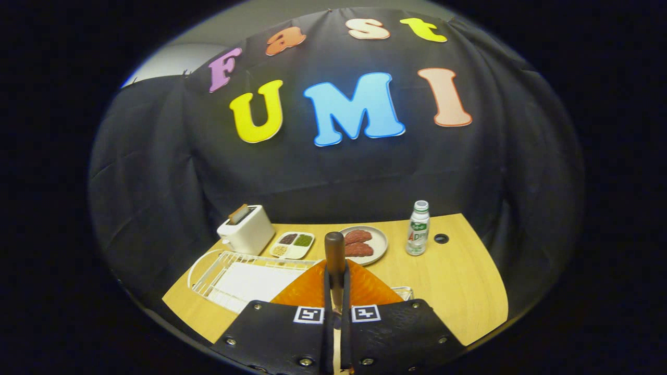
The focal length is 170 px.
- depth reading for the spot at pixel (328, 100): 56.6 cm
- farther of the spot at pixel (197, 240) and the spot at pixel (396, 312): the spot at pixel (197, 240)
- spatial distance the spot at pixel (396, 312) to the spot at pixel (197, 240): 117.8 cm
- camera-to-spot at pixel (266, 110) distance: 60.6 cm
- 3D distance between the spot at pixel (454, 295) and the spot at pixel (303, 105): 88.0 cm
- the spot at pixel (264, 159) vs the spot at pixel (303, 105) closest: the spot at pixel (303, 105)
